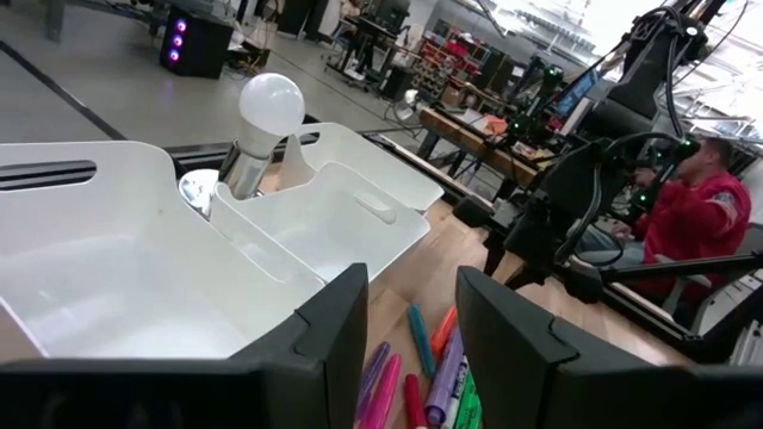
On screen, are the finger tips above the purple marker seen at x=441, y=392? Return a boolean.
True
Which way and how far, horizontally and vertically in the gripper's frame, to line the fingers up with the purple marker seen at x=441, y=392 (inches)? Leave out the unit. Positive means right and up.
[1.4, -7.2]
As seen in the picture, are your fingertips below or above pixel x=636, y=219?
Below
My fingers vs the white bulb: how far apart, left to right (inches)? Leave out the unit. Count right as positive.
-4.3
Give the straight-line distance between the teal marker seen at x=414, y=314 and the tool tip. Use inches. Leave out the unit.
11.8
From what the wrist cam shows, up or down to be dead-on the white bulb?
up
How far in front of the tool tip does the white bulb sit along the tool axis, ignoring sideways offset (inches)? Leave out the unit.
9.8
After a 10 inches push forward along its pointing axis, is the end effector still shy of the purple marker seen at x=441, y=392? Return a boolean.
False
